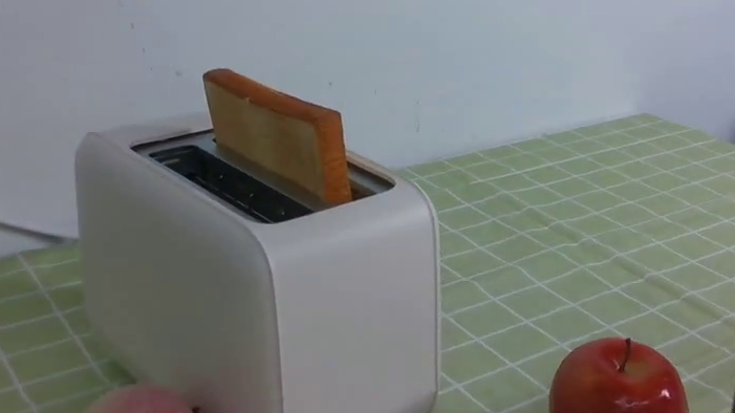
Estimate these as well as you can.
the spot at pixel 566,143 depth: 1112 mm.
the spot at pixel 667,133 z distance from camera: 1158 mm.
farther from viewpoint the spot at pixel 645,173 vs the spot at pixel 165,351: The spot at pixel 645,173.
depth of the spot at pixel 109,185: 571 mm.
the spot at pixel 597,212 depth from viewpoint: 922 mm.
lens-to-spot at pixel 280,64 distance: 874 mm.
